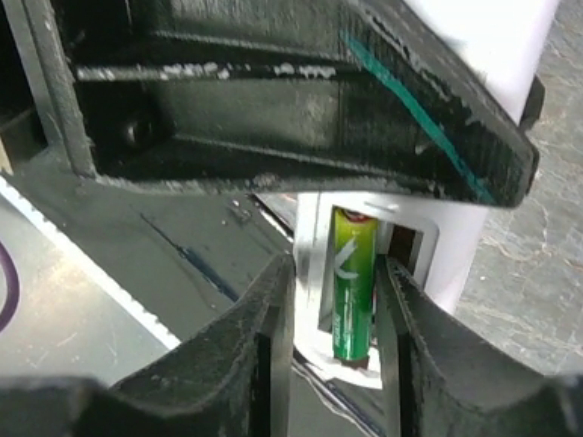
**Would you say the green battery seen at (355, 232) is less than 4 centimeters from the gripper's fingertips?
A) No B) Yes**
B

